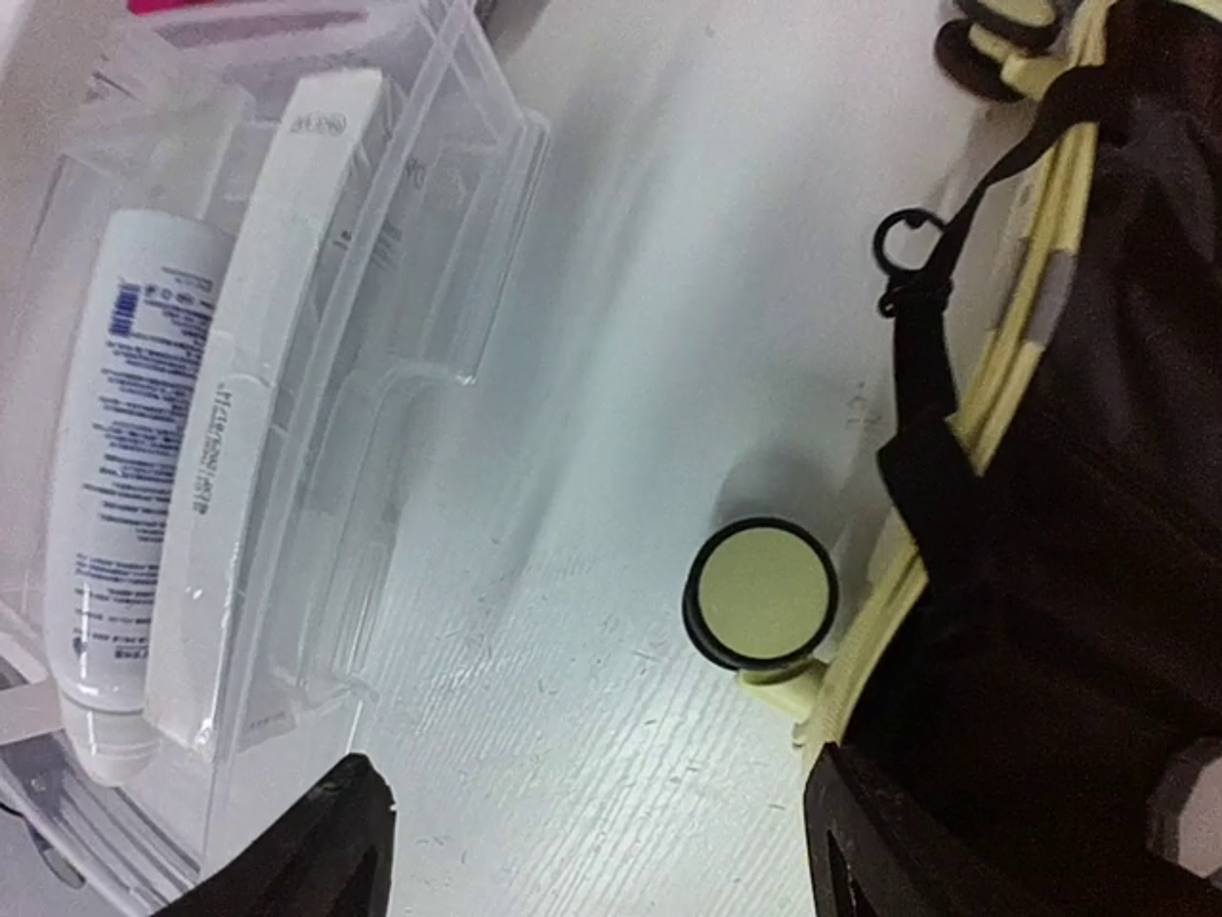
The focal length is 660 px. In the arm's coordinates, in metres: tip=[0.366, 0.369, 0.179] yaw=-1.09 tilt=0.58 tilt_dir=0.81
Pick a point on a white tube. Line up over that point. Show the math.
White tube: pixel (159, 268)
Spot straight below the gripper: (682, 633)
Error right in the image ~ -0.108 m
Error up in the image ~ 0.102 m
Image right, in the arm's axes = (cos(yaw), sin(yaw)) = (cos(-1.09), sin(-1.09)) = (0.462, -0.887)
Image up, in the arm's axes = (-sin(yaw), cos(yaw)) = (0.887, 0.462)
Move = error right * image right + error up * image up = -0.108 * (0.462, -0.887) + 0.102 * (0.887, 0.462) = (0.041, 0.143) m
New position = tip + move = (0.366, 0.369) + (0.041, 0.143) = (0.407, 0.512) m
Distance to move = sqrt(0.041**2 + 0.143**2) = 0.149 m
Lined up before moving (within 0.02 m)? 0.149 >= 0.02, so no
